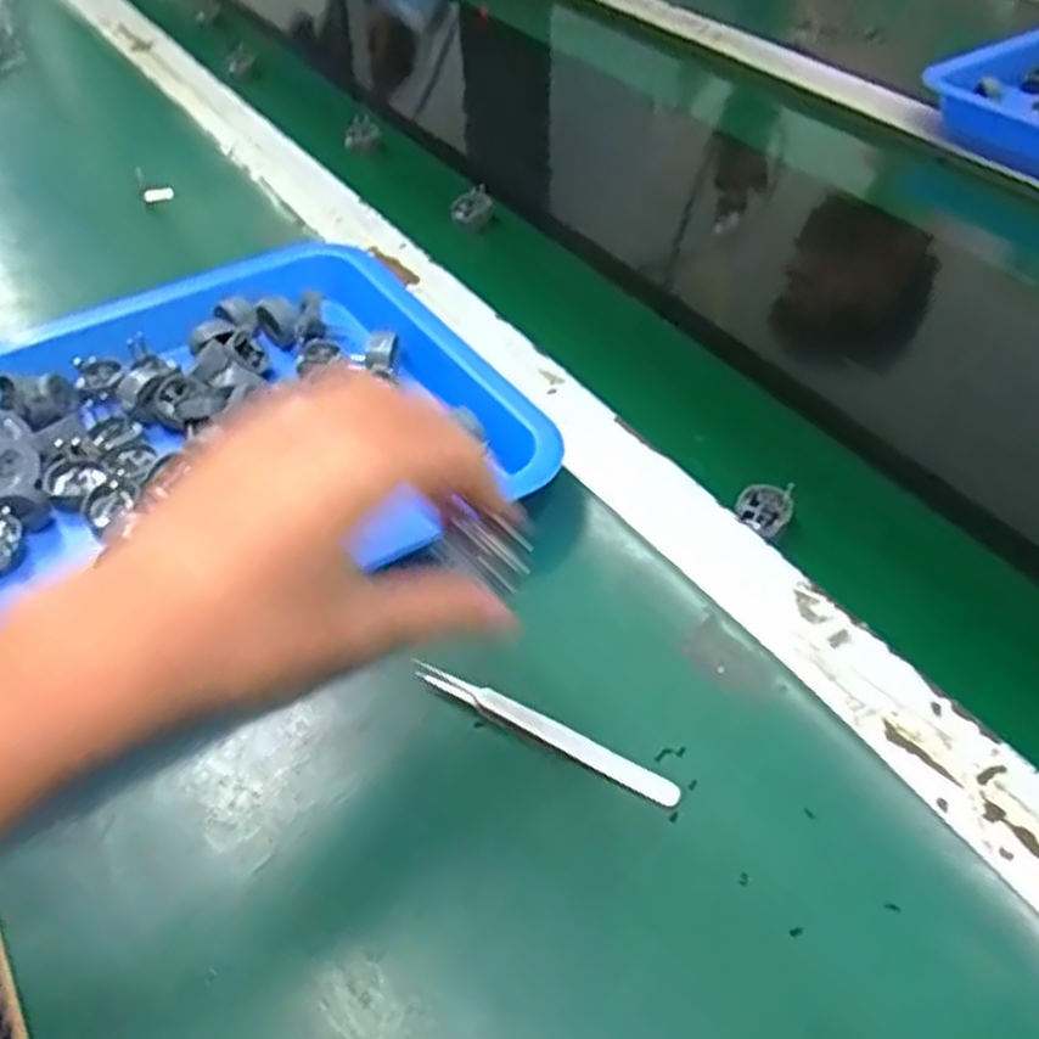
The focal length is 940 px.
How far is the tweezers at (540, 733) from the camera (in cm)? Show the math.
Edge pixels: (415, 666), (680, 799)
Actual size across the view: about 11.5 cm
Size in the image = sqrt((680 - 415)^2 + (799 - 666)^2) = 297 px
Distance from the camera = focal length * actual size / size in the image = 940 * 11.5 / 297 = 36.4 cm
